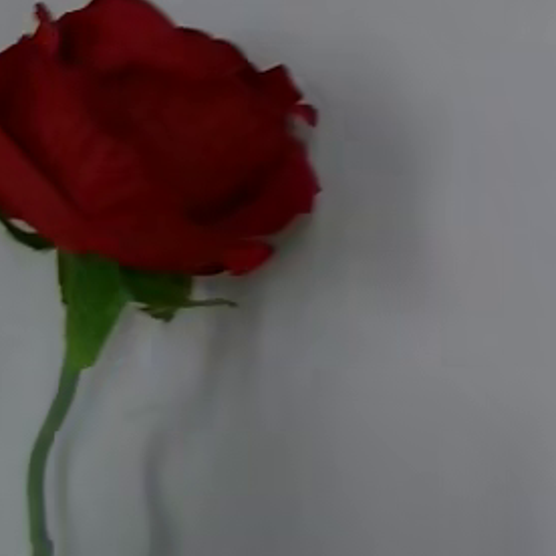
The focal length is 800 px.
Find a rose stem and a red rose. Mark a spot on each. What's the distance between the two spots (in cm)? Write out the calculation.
Rose stem: pixel (41, 548), depth ≈ 24.3 cm
Red rose: pixel (121, 127), depth ≈ 16.7 cm
Gap in the image plane ≈ 13.0 cm
Depth gap = 24.3 − 16.7 = 7.6 cm
Straight-line distance = √(gap in the image plane² + depth gap²) = √(13.0² + 7.6²) = 15.1 cm
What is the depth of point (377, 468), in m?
0.22
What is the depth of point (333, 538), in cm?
22.3
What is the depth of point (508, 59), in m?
0.21
